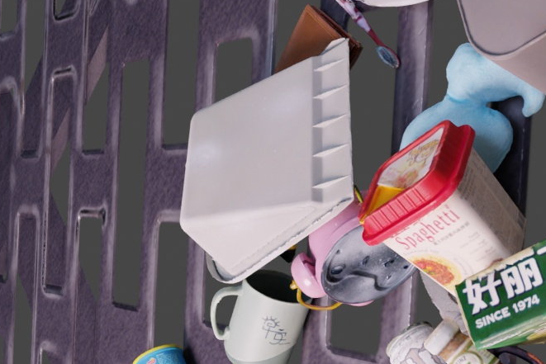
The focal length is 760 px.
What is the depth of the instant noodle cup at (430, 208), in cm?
68.7
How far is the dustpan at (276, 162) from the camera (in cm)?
86.1
